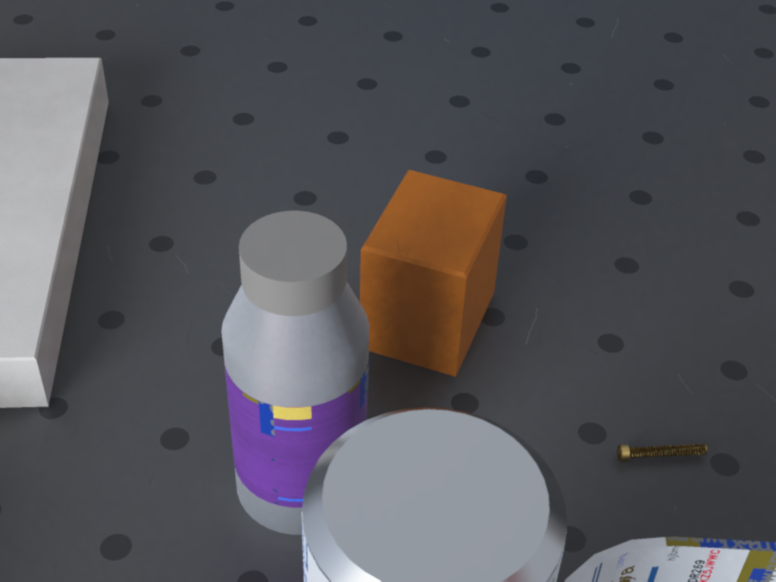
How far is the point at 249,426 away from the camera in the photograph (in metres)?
0.350

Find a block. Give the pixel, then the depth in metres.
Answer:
(431,270), 0.402 metres

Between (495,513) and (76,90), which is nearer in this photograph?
(495,513)

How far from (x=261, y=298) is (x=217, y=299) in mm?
144

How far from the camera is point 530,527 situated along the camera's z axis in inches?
8.87

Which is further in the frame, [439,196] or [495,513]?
[439,196]

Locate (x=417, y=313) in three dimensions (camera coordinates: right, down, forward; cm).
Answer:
(1.0, 0.8, 41.8)

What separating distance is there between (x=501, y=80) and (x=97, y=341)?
250mm

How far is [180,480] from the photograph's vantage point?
396 millimetres

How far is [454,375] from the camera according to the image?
432 mm

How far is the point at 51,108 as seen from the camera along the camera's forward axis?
0.506m

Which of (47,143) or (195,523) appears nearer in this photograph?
(195,523)

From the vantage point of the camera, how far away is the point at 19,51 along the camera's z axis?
23.03 inches

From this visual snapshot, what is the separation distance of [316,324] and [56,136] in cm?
21.8

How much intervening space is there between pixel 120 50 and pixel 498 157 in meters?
0.203

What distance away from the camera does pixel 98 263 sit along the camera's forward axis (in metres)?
0.473

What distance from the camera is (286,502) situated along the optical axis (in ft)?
1.212

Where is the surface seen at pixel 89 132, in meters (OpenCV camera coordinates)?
(-0.130, -0.069, 0.505)

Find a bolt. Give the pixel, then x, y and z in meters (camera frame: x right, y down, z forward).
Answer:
(658, 451), at (0.095, 0.056, 0.406)
